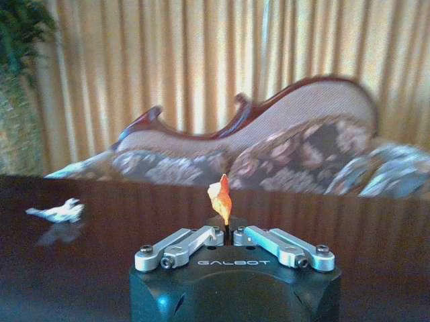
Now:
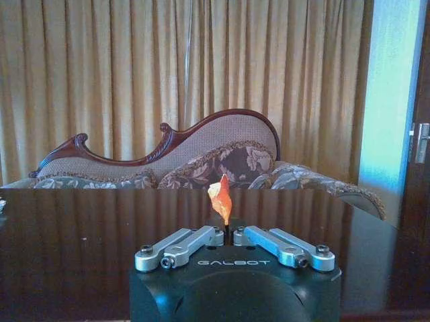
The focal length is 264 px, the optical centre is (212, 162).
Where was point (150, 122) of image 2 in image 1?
[225, 92]
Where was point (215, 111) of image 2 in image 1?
[298, 77]
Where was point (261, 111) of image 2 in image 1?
[355, 75]
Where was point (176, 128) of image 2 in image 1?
[253, 99]
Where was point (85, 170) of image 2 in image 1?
[161, 144]
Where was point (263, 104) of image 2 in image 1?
[358, 67]
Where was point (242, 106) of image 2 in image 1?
[332, 71]
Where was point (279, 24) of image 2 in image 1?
out of view
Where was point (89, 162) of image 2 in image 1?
[163, 136]
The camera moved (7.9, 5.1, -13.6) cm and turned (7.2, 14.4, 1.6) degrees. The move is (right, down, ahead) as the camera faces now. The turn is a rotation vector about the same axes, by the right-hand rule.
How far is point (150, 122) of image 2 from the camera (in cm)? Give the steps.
Match in image 1: (225, 92)
Lens distortion: small
Without the rotation = (225, 92) rotated by (-7.2, -14.4, -1.6) degrees = (157, 126)
Parallax in x = 157 − 150 = 7 px, too small to triangulate
Depth by eye ≈ 228.0 cm
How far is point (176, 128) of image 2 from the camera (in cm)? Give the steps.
Match in image 1: (253, 99)
Lens distortion: small
Without the rotation = (253, 99) rotated by (-7.2, -14.4, -1.6) degrees = (185, 133)
Parallax in x = 185 − 176 = 9 px, too small to triangulate
Depth by eye ≈ 226.5 cm
